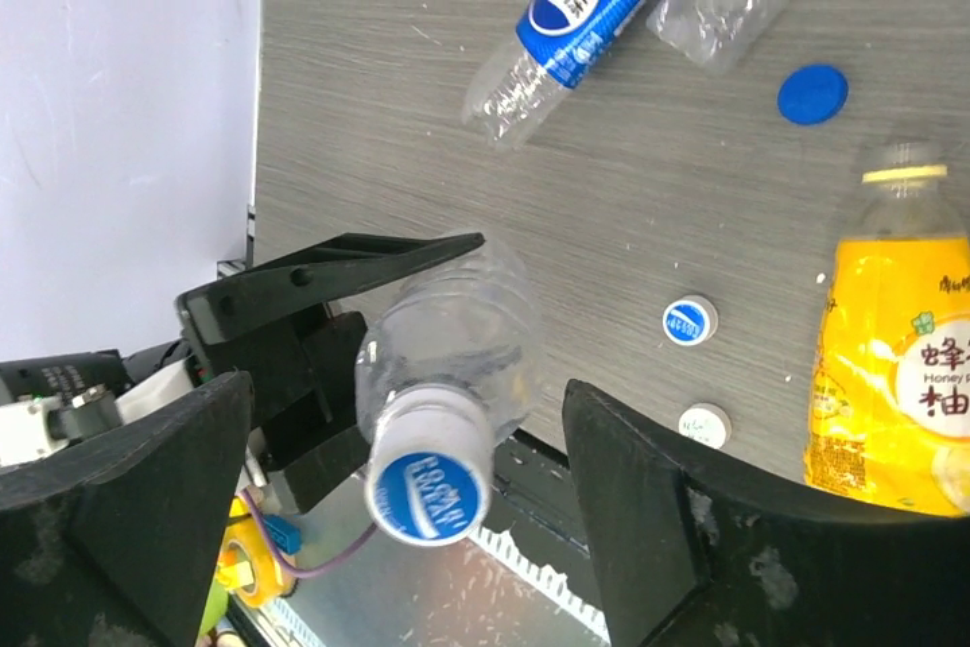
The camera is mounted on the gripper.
### Can you tell whether the white cap located at column 434, row 445 is farther from the camera or closer to it than the yellow bottle?
Closer.

### Keeping the yellow bottle where it is, which way must the white cap located at column 434, row 445 be moved to reach it, right or left?
Right.

### Locate the blue-and-white bottle cap located at column 691, row 316 first; is the yellow bottle on its left or right side in the image?
Right.

### For grasp planning: is the width of the white cap located at column 434, row 445 less than 0.01m? (yes/no)
No.

### Is the 0.02m finger gap wide enough to fit the blue-and-white bottle cap located at column 691, row 316? (yes/no)
No.

### Compared with the blue-and-white bottle cap located at column 691, row 316, is the blue cap located at column 814, row 88 down or up in the picture?
Up.

### With respect to the white cap located at column 434, row 445, where is the blue cap located at column 814, row 88 in depth from the camera: farther or closer?
Farther.

